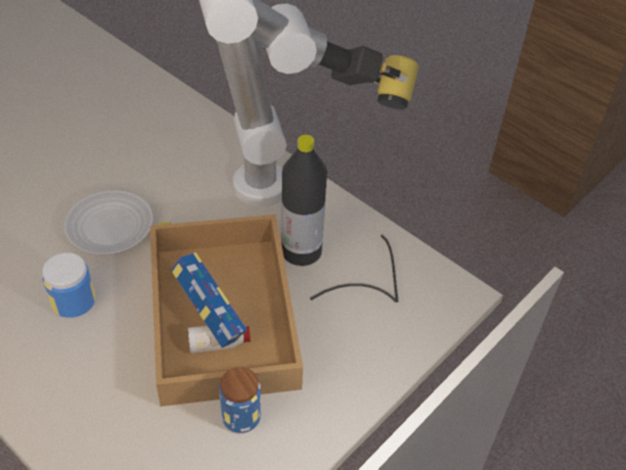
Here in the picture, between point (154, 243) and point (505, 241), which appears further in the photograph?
point (505, 241)

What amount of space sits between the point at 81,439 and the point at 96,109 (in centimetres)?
90.9

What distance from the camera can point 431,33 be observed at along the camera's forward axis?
3.825 m

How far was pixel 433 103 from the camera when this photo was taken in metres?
3.478

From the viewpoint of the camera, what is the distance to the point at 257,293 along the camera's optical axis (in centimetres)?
165.8

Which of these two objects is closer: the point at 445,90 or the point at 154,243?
the point at 154,243

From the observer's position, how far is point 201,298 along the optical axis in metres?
1.508

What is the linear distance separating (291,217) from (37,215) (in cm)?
58.5

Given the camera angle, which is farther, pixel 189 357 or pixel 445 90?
pixel 445 90

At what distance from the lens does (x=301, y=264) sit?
5.611 ft

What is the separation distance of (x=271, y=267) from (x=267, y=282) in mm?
40

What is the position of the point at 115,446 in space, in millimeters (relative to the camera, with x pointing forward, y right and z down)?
(1423, -344, 369)

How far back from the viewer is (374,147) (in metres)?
3.276

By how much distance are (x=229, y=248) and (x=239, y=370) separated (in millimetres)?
396

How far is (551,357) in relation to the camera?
2.626 metres

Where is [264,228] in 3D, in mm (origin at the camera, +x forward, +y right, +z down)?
(1720, -102, -13)

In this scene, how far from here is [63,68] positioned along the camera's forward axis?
2137 millimetres
